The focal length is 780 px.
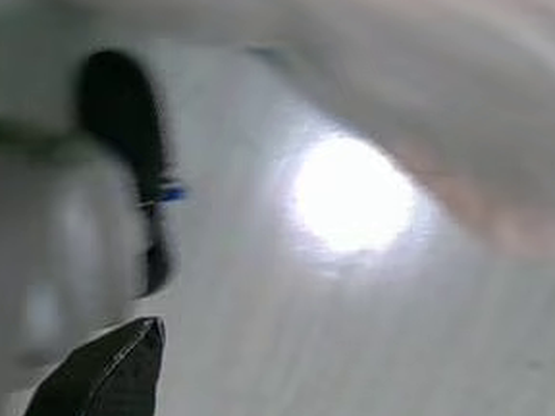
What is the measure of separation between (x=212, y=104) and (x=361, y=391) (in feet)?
0.913

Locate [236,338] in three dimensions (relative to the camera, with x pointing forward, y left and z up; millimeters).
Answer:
(669, 34, -112)

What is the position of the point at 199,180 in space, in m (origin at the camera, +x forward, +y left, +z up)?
(0.646, 0.062, 0.022)

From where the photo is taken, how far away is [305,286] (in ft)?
2.177

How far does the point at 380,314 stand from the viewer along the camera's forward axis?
2.199 ft

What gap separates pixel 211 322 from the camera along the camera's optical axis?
665 mm

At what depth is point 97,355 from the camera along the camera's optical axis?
96mm

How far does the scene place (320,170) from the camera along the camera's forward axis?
646mm

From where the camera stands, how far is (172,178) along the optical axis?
648mm

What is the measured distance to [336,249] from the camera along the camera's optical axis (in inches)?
25.97

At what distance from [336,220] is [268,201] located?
59 millimetres

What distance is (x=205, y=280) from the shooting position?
2.157 ft

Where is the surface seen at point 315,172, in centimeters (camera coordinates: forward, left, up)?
(64.6, -3.2, 2.9)

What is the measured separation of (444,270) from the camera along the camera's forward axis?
0.667 m
